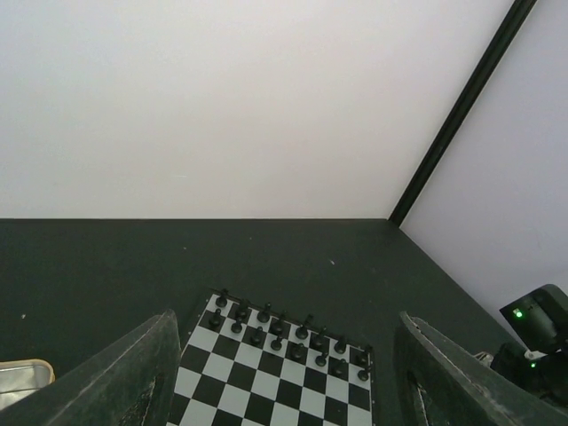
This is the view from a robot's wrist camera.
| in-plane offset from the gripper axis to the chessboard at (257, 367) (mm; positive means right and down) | (-39, 298) |
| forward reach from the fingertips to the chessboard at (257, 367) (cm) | 24.5 |
